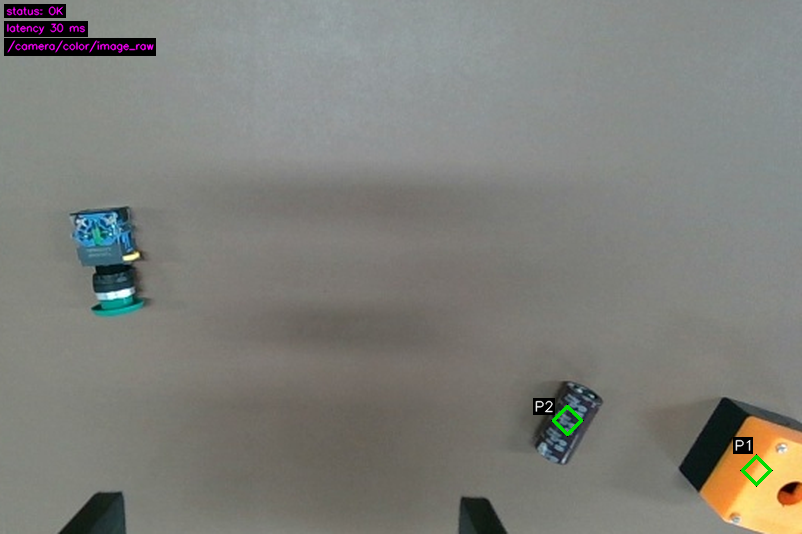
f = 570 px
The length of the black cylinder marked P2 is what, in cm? 6.5 centimeters.
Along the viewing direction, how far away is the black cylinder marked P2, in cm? 45.0 centimeters.
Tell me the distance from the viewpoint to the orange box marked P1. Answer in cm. 41.4 centimeters.
